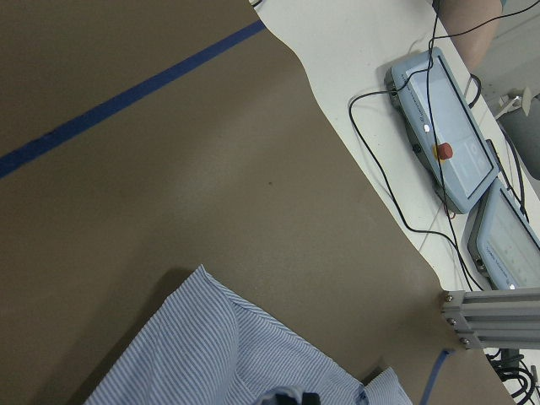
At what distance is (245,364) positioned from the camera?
290 mm

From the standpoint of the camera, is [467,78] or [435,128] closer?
[435,128]

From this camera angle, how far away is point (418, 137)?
690 mm

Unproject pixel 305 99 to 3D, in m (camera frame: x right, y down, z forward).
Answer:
(0.036, -0.109, 0.403)

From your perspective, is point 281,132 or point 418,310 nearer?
point 281,132

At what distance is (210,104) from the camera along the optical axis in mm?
328

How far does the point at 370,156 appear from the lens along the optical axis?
24.97 inches

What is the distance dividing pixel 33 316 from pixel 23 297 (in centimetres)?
1.2

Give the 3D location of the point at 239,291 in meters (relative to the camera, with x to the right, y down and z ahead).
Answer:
(-0.024, 0.067, 0.303)

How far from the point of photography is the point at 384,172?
2.122ft

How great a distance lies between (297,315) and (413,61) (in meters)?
0.591

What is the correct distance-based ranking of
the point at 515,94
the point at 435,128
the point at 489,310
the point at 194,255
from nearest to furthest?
the point at 194,255 < the point at 489,310 < the point at 435,128 < the point at 515,94

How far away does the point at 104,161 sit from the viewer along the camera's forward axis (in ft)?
0.863

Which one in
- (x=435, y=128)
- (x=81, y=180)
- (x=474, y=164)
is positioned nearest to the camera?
(x=81, y=180)

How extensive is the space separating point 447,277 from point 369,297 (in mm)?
366

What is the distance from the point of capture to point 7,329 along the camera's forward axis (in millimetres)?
209

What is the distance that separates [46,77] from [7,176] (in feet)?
0.237

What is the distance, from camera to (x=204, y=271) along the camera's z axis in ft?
0.879

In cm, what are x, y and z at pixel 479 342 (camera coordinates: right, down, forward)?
(23.9, 15.7, 44.7)

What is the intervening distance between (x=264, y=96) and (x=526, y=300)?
32.9 centimetres

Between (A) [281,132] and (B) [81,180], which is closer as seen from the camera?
(B) [81,180]

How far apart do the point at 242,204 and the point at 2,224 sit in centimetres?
16.6

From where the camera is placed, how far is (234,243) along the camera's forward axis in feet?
1.019
